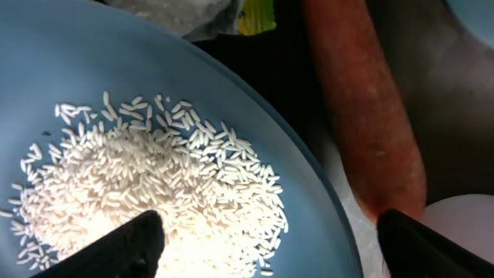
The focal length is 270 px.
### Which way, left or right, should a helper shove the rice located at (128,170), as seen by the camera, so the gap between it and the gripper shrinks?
Right

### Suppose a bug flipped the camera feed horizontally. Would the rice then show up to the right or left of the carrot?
Right

